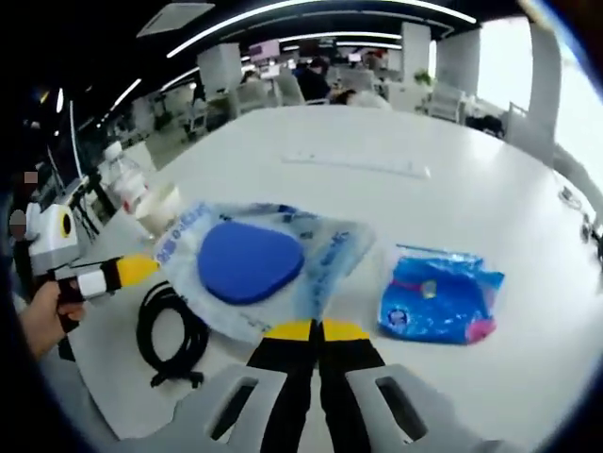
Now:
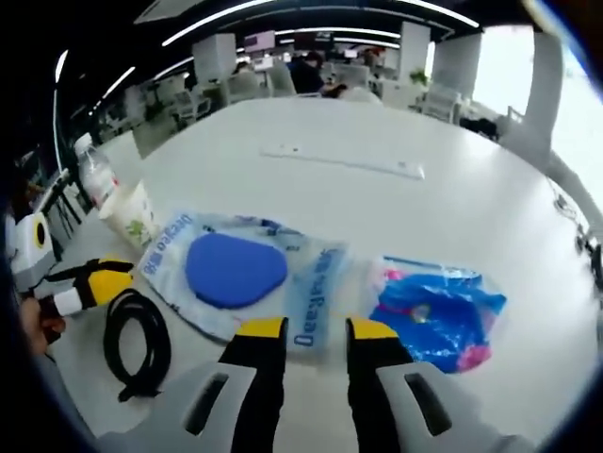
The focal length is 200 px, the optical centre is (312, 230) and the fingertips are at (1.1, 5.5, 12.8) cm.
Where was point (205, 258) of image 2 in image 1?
[219, 248]
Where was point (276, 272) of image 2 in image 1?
[290, 261]
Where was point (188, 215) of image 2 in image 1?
[206, 204]
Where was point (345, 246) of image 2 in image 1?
[359, 234]
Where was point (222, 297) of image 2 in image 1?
[232, 292]
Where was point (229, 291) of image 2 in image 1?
[240, 284]
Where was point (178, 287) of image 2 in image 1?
[189, 278]
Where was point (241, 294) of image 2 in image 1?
[252, 288]
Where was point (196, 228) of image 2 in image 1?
[213, 217]
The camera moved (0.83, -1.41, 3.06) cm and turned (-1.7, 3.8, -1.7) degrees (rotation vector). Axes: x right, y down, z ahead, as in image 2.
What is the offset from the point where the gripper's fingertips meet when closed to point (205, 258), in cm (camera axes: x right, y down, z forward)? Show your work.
Same point in image 1: (219, 248)
Lens distortion: too large to triangulate
Depth ≈ 17.6 cm
Right of the camera ≈ -10.5 cm
Down from the camera ≈ 2.7 cm
Offset = (right, down, depth) − fingertips = (-10.5, 2.7, 17.6) − (1.1, 5.5, 12.8) = (-11.6, -2.8, 4.8) cm
If I closed now, would that point be between the fingertips? no
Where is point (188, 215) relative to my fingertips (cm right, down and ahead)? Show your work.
Same point in image 1: (206, 204)
Lens distortion: too large to triangulate
Depth ≈ 21.3 cm
Right of the camera ≈ -15.2 cm
Down from the camera ≈ -1.9 cm
Offset = (right, down, depth) − fingertips = (-15.2, -1.9, 21.3) − (1.1, 5.5, 12.8) = (-16.3, -7.4, 8.5) cm
If I closed now, would that point be between the fingertips? no
